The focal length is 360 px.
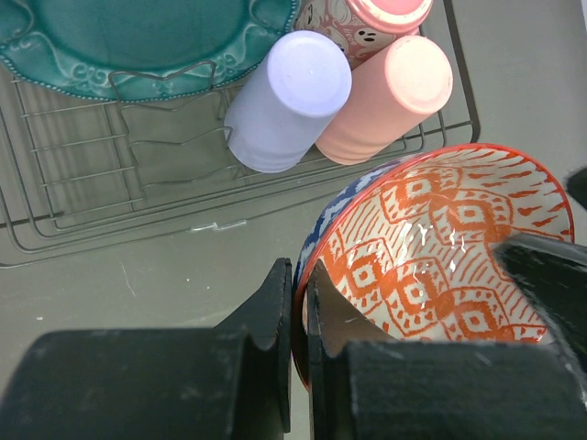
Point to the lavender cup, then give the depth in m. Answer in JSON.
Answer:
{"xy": [289, 100], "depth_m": 0.232}

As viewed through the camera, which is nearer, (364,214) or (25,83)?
(364,214)

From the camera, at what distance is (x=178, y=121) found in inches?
14.04

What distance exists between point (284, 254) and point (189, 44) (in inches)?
8.61

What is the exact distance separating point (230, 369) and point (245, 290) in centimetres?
34.9

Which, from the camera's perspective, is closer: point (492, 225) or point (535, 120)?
point (492, 225)

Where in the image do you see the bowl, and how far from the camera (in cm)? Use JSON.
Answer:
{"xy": [441, 247], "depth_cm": 17.3}

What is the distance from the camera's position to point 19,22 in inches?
8.47

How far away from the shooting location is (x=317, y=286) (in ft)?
0.355

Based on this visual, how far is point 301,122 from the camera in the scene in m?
0.247

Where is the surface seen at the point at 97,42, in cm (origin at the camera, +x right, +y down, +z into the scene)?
(-14.6, -13.0, 25.8)

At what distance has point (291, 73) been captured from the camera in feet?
0.764

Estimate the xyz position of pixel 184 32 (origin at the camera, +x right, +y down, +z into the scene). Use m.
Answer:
(-0.087, -0.144, 0.271)

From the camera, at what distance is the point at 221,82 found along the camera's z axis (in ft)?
1.126

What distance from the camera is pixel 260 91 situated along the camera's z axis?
0.245 meters

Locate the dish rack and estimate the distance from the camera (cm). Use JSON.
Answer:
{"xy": [82, 220], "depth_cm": 32.9}

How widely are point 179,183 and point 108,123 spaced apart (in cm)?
8.5

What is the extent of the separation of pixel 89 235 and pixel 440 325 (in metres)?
0.309

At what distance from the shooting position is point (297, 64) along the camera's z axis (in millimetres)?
234
